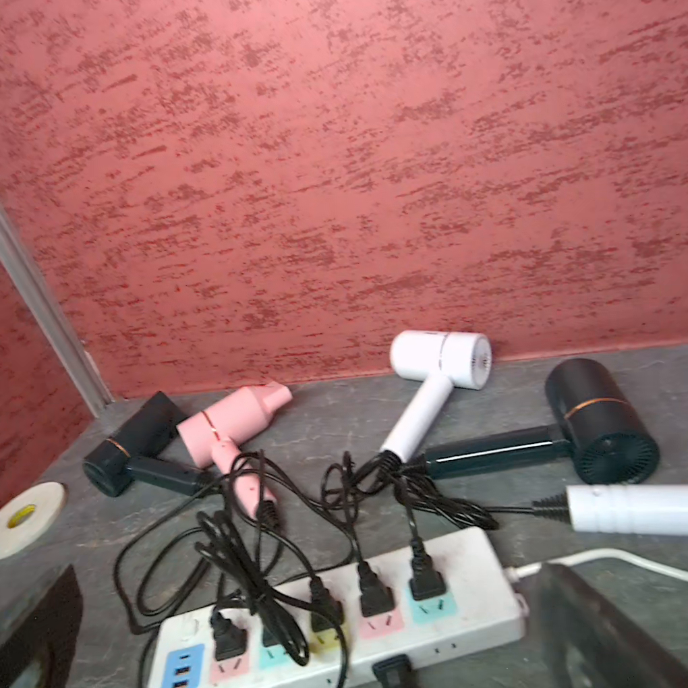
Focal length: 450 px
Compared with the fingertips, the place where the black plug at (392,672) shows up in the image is lower.
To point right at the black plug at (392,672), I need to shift 6.0 centimetres right and 25.3 centimetres down.
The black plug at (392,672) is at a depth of 32.1 centimetres.
